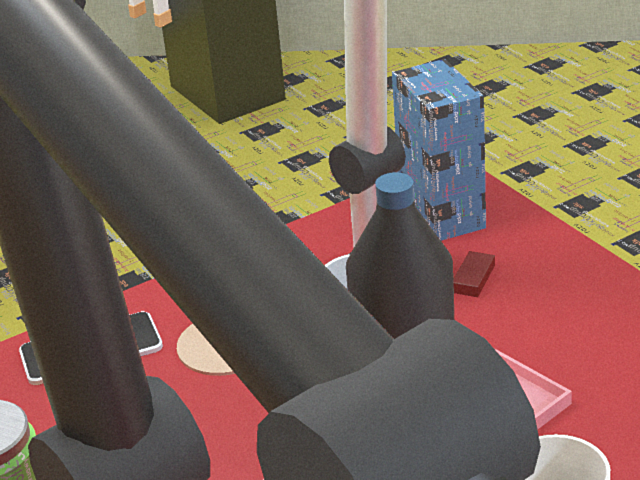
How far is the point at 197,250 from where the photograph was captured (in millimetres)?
753

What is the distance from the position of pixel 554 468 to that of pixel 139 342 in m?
0.473

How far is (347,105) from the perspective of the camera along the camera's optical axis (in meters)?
1.402

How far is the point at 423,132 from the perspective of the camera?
1536 mm

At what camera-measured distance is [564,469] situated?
1220 millimetres

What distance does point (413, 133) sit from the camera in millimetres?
1567

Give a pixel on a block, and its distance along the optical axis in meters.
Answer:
[473, 273], 1.519 meters

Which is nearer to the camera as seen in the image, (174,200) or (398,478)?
(398,478)

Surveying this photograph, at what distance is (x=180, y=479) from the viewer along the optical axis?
3.555ft

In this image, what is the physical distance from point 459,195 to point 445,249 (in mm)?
425

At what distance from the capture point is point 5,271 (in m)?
3.295

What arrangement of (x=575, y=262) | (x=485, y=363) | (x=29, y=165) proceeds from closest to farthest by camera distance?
(x=485, y=363)
(x=29, y=165)
(x=575, y=262)

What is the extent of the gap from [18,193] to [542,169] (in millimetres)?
2635

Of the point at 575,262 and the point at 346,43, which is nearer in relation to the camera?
the point at 346,43

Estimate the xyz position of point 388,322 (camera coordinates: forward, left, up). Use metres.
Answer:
(1.146, -0.055, -0.067)

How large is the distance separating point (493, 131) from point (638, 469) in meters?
2.433

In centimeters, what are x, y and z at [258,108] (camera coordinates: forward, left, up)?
(384.2, 16.6, 35.5)

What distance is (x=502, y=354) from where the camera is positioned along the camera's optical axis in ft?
4.595
